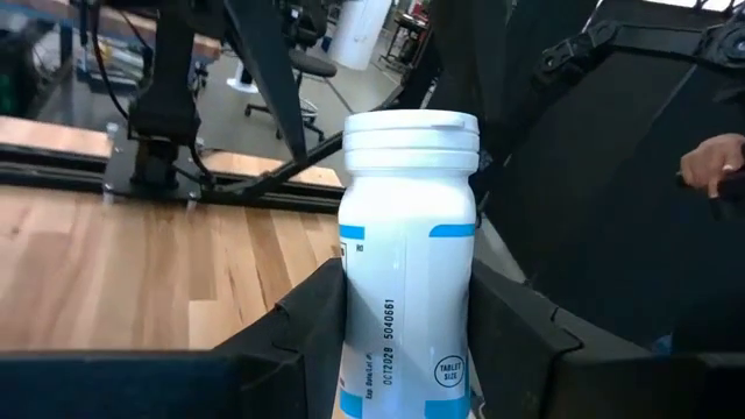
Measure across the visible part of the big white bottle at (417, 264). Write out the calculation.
Physical size ≈ 3.2 cm
Edge pixels: (343, 262), (471, 267)
Size in pixels = √((471 − 343)² + (267 − 262)²) = 128 px
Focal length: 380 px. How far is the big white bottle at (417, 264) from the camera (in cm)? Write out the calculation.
Distance = focal length × physical size ÷ size in pixels = 380 × 3.2 ÷ 128 = 9.5 cm
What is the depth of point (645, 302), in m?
1.915
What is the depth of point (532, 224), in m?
2.574
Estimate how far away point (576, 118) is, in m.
2.269
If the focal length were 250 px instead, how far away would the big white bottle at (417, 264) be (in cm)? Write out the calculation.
Distance = focal length × physical size ÷ size in pixels = 250 × 3.2 ÷ 128 = 6.2 cm
